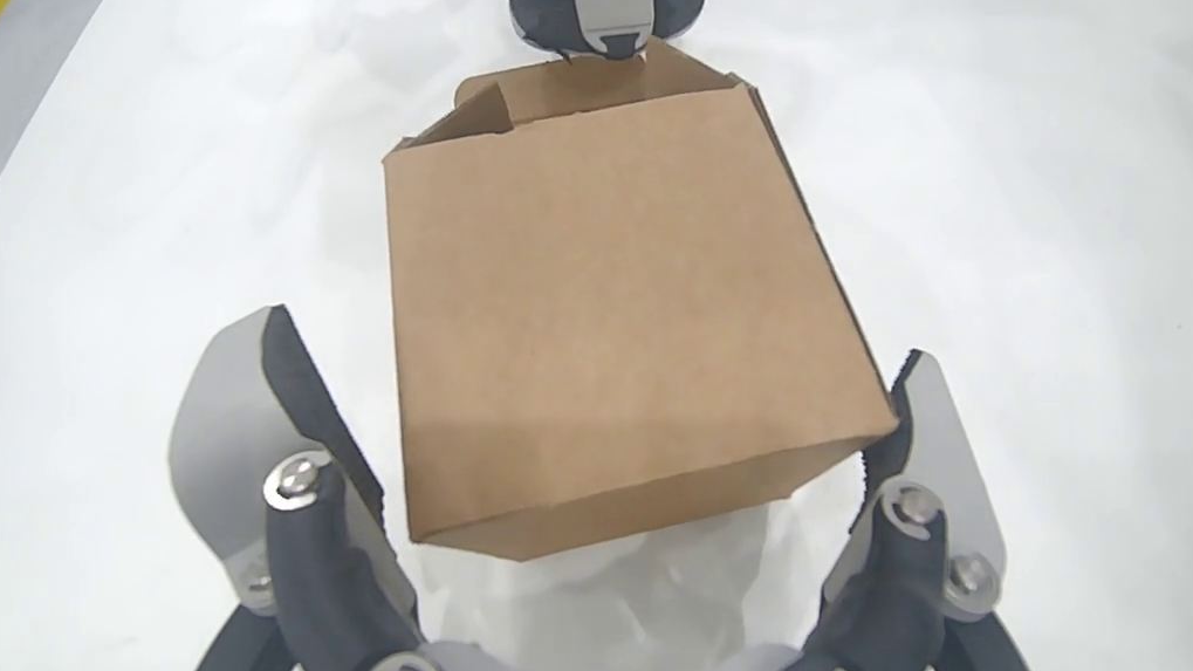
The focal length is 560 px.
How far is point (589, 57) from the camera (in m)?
0.17
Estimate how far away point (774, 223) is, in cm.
10.5
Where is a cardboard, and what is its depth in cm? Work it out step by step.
Pixel: (629, 335)
Edges: (396, 342), (820, 244)
Span in the image = sqrt((820 - 396)^2 + (342 - 244)^2) = 435 px
Actual span: about 7.9 cm
Distance = focal length * actual span / span in the image = 560 * 7.9 / 435 = 10.2 cm
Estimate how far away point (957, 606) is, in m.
0.08
